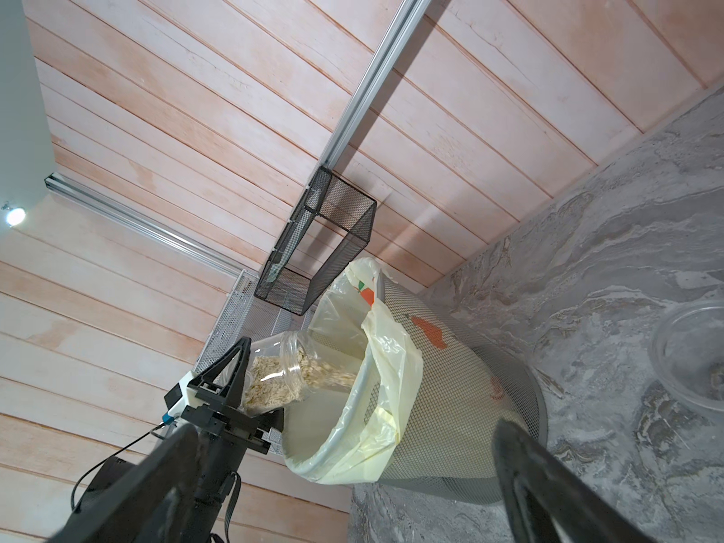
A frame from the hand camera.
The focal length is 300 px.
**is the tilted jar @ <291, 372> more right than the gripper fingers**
No

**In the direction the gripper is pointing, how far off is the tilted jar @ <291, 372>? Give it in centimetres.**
20.3 cm

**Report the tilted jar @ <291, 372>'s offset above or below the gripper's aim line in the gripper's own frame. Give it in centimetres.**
17.2 cm down

